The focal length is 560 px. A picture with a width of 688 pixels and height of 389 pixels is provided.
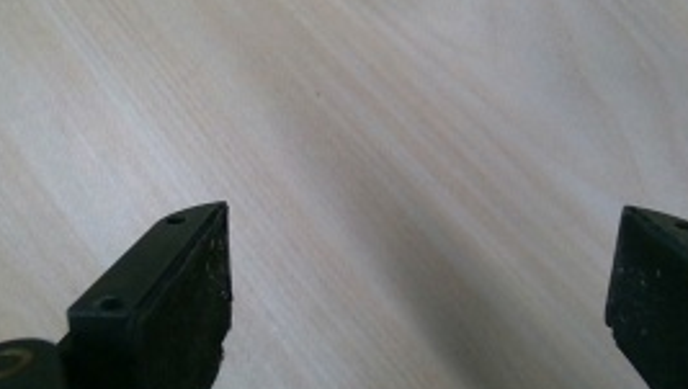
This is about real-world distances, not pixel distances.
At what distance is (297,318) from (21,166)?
0.324 ft

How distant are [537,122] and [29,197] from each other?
0.154m

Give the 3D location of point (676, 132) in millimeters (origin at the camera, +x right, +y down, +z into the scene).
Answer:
(92, -17, 151)

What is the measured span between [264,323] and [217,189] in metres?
0.042

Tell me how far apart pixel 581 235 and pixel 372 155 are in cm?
6.2

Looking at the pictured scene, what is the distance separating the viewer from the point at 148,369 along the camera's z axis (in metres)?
0.068

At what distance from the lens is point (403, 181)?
0.160 metres

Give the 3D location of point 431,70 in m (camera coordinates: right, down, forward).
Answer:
(0.025, -0.036, 0.161)

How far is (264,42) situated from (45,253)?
0.093 metres

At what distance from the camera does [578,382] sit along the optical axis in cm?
15.0

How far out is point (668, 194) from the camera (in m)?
0.150

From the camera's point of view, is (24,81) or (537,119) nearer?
(537,119)

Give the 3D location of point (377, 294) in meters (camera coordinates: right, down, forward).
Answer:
(0.010, 0.029, 0.159)

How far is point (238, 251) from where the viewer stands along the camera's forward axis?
0.165 metres

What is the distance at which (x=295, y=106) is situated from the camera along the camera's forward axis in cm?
16.6

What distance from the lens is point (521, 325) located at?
6.02 inches

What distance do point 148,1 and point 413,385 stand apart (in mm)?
140

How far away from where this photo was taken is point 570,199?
15.3 centimetres

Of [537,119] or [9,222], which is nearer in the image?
[537,119]

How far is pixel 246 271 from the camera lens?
0.540 ft
